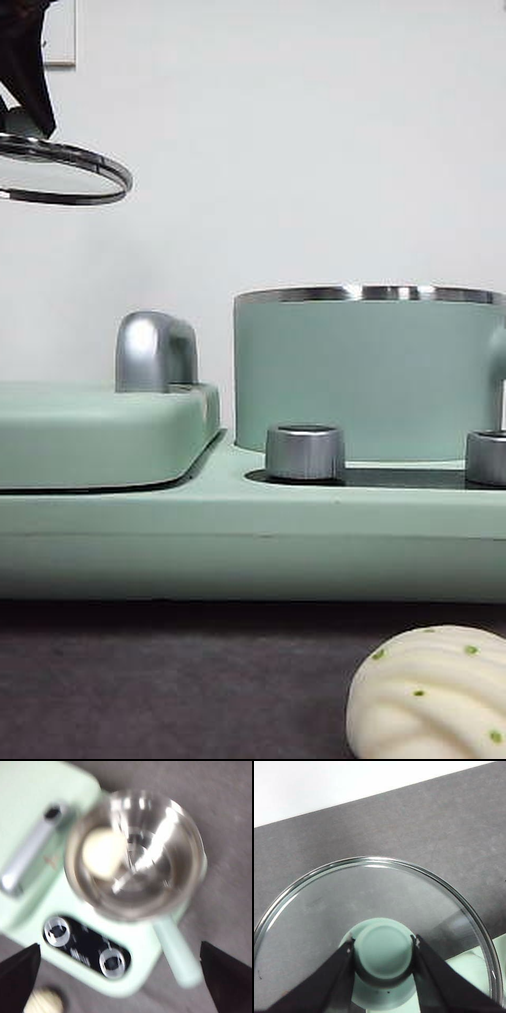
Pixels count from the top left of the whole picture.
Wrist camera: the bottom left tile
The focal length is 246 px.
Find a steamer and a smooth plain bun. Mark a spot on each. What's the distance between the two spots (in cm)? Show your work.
Steamer: at (135, 854), depth: about 31.2 cm
Smooth plain bun: at (104, 853), depth: about 29.2 cm
Offset across the image: about 3.8 cm
Depth offset = 31.2 - 29.2 = 2.0 cm
Total distance = sqrt(offset across the image^2 + depth offset^2) = sqrt(3.8^2 + 2.0^2) = 4.3 cm
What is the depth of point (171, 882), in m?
0.304
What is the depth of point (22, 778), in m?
0.339
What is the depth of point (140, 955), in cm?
34.1
